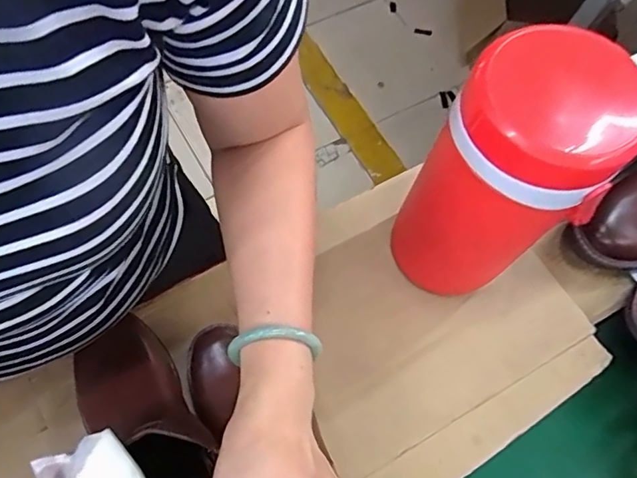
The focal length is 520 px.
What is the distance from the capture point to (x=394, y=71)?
5.770 feet

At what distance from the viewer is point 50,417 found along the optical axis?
1.471ft

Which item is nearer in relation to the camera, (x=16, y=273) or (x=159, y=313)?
(x=16, y=273)

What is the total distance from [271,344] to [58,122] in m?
0.171

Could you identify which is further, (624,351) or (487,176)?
(624,351)

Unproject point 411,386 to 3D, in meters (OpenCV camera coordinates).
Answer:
(0.089, 0.146, 0.504)

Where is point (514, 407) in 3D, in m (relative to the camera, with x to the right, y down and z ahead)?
(0.189, 0.168, 0.514)

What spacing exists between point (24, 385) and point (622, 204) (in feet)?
2.021

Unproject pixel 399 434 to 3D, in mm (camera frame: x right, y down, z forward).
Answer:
(75, 186, 482)

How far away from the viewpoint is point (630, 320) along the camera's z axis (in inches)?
21.42

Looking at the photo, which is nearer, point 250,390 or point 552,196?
point 250,390

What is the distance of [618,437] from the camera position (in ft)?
1.842

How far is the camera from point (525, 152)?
35.2 cm

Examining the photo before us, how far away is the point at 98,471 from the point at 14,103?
0.195m

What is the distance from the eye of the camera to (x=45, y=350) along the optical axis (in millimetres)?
393

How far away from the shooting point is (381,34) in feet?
5.970

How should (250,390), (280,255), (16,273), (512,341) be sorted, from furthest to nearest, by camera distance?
(512,341), (280,255), (250,390), (16,273)

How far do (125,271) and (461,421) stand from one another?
34.2cm

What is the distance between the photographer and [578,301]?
57.3 centimetres

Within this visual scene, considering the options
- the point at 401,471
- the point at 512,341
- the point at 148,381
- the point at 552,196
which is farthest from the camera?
the point at 512,341

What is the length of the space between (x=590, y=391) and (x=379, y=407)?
252mm

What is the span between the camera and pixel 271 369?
0.298 m

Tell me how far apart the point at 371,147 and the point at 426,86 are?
1.114ft
